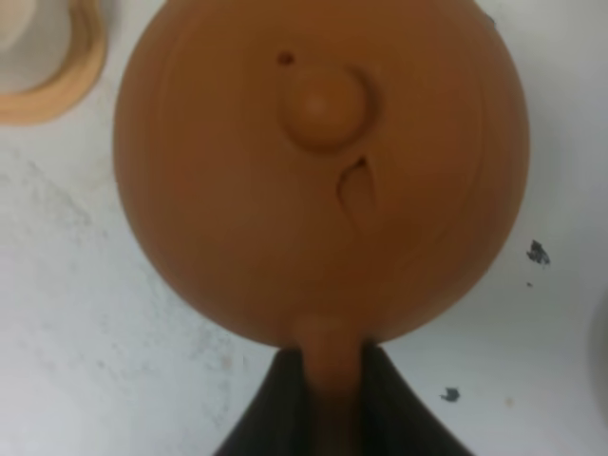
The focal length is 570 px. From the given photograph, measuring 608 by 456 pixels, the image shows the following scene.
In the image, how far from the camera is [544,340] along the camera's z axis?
0.839 feet

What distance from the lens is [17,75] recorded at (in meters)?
0.228

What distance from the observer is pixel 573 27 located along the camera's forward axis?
0.908ft

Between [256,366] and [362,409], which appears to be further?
[256,366]

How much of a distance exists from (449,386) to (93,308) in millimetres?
157

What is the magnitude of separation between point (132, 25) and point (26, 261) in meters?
0.114

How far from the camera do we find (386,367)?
10.5cm

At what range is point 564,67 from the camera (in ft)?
0.898

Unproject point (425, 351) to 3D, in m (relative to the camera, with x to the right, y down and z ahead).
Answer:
(0.054, 0.052, 0.253)

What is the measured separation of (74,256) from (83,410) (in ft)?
0.212

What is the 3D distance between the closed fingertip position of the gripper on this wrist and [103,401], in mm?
155

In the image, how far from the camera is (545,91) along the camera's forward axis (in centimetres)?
27.1

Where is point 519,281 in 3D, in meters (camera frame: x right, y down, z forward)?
(0.097, 0.022, 0.258)

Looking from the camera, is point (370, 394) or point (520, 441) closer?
point (370, 394)

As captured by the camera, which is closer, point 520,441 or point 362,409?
point 362,409

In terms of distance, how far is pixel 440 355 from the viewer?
9.95 inches

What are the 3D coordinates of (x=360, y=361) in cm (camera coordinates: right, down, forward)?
(1.1, 2.4, 10.6)

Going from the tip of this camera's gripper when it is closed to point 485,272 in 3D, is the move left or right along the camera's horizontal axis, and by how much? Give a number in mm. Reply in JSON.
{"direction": "right", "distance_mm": 78}

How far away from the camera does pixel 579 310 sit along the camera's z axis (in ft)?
0.848

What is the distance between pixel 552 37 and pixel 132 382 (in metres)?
0.248

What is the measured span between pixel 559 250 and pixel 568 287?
0.017 m

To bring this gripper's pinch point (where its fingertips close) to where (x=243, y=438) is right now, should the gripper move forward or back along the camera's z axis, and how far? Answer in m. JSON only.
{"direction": "back", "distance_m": 0.036}

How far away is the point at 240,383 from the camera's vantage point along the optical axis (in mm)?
246

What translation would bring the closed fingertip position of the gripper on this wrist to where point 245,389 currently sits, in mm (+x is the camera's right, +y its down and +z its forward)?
(-29, 37, 126)

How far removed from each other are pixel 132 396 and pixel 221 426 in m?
0.039
